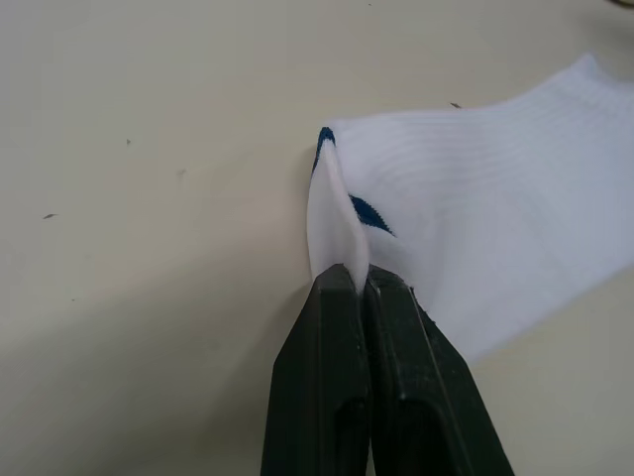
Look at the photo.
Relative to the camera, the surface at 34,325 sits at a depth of 0.082 meters.
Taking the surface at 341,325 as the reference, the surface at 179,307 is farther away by 0.024 meters.
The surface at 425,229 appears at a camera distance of 0.113 meters.
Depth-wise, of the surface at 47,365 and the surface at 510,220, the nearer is the surface at 47,365.
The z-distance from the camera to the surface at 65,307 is 0.085 meters.
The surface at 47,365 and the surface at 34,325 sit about 0.009 meters from each other.
